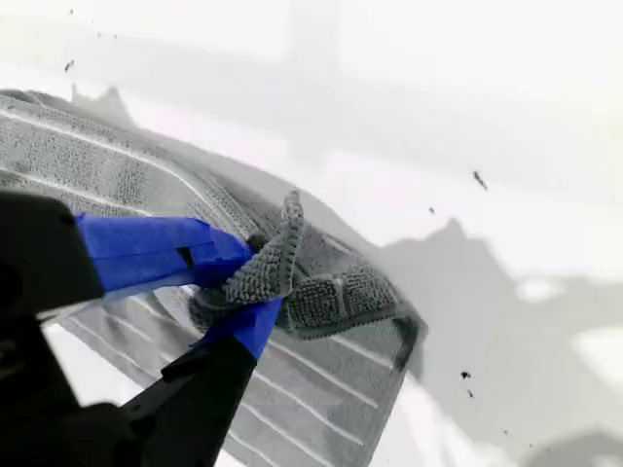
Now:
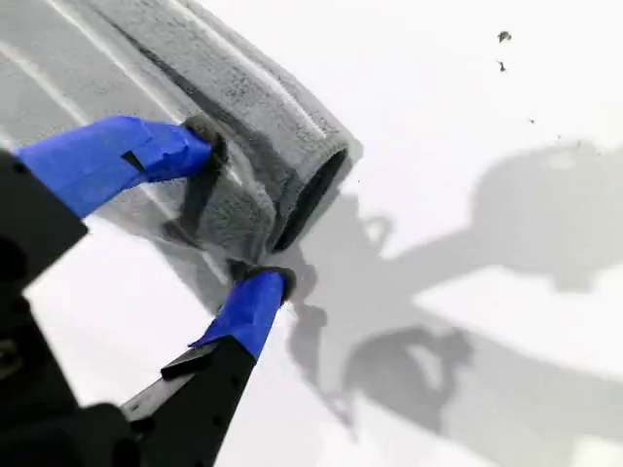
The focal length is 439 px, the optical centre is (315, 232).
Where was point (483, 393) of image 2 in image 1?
out of view
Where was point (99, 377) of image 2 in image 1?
out of view
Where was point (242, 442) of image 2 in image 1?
out of view
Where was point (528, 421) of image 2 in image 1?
out of view
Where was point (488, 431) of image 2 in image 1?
out of view
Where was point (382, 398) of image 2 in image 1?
out of view
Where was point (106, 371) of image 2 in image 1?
out of view
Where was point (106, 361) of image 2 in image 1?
out of view
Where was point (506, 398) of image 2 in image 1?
out of view
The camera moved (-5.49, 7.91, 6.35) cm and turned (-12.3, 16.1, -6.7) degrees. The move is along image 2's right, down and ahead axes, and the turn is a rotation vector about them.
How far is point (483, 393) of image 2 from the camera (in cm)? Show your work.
Match in image 1: out of view, so can't triangulate
Depth by eye ≈ 16.8 cm
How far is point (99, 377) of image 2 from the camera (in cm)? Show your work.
Match in image 1: out of view, so can't triangulate
Depth by eye ≈ 25.2 cm
